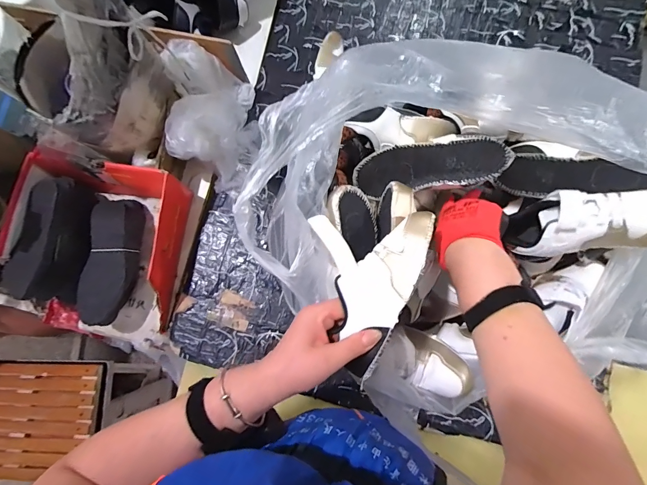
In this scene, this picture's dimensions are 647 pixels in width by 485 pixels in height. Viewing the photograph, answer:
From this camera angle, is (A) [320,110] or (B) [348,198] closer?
(A) [320,110]

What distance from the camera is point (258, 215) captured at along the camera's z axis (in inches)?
25.88

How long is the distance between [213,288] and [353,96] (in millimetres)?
459

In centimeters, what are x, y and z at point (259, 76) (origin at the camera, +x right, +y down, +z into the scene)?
(-14.3, -36.6, 73.7)

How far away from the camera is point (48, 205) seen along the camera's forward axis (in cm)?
58.1

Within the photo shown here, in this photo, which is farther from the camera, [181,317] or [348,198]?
[181,317]

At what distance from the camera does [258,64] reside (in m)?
0.761

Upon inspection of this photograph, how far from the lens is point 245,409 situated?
1.055ft

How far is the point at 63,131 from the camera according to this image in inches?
20.63

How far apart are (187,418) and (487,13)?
0.946m

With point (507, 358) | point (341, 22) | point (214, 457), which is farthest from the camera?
point (341, 22)

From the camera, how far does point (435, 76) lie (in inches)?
12.90

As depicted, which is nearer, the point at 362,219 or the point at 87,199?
the point at 362,219

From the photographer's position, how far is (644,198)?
37.5cm

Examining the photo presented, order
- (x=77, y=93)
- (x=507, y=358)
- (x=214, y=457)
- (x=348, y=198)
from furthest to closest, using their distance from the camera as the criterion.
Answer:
(x=77, y=93) > (x=348, y=198) > (x=507, y=358) > (x=214, y=457)

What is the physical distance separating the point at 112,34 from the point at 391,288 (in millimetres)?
502

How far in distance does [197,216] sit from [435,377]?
1.767ft

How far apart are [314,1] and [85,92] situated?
53.7 cm

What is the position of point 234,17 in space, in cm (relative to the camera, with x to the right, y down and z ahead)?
(-19.7, -49.6, 73.6)

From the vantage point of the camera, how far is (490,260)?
0.354 meters

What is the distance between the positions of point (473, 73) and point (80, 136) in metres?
0.601

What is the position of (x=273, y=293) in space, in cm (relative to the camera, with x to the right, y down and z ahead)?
(-9.5, 9.6, 63.2)

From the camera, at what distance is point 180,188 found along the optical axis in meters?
0.637
